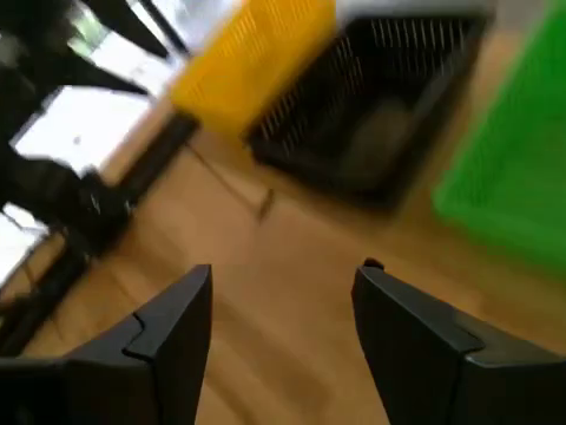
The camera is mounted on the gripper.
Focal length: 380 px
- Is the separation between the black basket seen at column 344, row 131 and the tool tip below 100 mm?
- no
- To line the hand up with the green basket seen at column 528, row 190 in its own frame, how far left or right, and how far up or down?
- 197 mm to the right; 26 mm down
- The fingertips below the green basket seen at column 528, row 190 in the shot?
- yes
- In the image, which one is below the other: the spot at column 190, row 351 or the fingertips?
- the spot at column 190, row 351
